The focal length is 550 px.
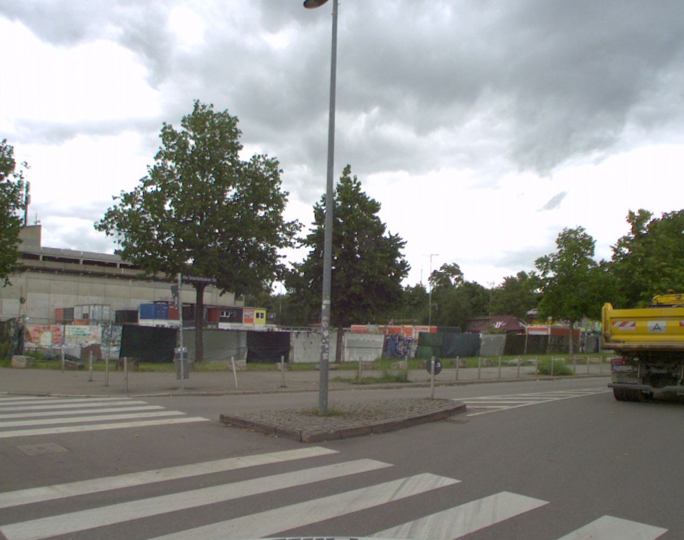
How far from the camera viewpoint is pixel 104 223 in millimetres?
20917

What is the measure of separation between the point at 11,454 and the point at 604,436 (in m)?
9.09

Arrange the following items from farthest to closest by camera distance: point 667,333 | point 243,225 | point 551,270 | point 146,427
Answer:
point 551,270
point 243,225
point 667,333
point 146,427

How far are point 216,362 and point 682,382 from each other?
1649 cm

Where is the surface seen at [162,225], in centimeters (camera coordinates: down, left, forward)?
(-171, 723, 2160)

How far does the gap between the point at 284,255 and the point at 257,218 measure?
205 cm

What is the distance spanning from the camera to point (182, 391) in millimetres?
14254

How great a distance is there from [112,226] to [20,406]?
1161cm

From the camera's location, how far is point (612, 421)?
1134cm

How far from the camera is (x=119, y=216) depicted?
20.4 meters

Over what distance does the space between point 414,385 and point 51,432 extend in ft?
42.4

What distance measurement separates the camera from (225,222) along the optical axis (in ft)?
78.5

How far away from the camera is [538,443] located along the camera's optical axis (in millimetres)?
8428

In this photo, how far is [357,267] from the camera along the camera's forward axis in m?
26.8

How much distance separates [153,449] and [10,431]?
292cm

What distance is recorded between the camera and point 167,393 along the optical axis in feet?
45.5

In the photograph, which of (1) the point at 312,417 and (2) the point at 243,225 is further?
(2) the point at 243,225

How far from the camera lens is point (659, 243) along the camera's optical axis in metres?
49.6

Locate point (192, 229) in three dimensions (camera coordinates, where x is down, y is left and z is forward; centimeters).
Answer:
(-150, 586, 2098)

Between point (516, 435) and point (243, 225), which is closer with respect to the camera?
point (516, 435)

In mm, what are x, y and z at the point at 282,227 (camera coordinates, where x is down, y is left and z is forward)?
(-1771, 2685, 23944)

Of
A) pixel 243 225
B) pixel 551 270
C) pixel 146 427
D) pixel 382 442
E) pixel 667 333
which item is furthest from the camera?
pixel 551 270

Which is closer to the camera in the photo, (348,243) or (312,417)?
(312,417)
